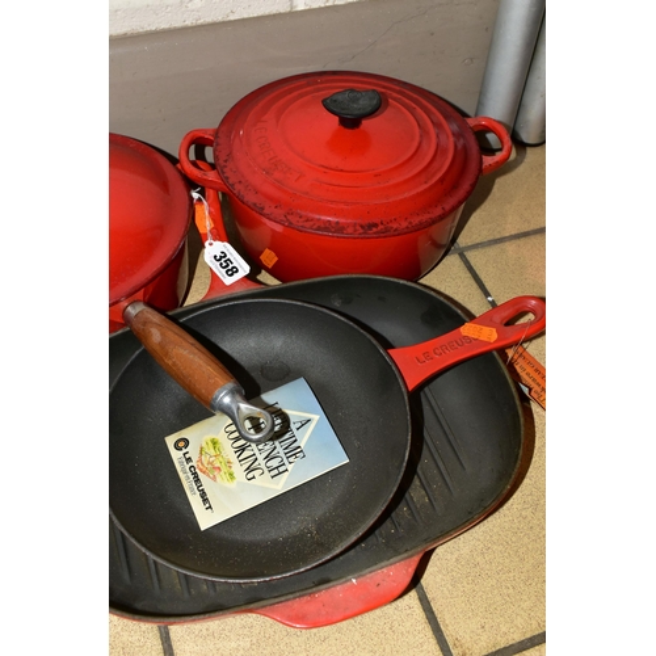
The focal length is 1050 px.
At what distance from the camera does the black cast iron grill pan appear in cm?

Roughly 91.7 cm

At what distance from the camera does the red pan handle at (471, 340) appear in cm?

Roughly 90.8 cm

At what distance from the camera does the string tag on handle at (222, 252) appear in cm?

Roughly 97.8 cm

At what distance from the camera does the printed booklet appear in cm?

Roughly 90.8 cm

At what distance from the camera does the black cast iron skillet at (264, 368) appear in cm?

Roughly 96.5 cm

